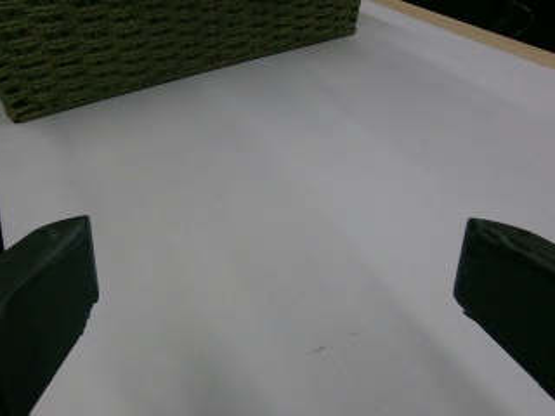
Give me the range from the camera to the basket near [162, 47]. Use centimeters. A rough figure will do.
33 centimeters
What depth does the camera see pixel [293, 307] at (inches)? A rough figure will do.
7 inches
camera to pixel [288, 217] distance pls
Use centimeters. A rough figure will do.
23 centimeters
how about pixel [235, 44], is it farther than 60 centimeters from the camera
nope
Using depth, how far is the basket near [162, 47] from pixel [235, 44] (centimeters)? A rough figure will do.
7 centimeters
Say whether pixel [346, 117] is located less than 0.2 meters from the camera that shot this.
nope
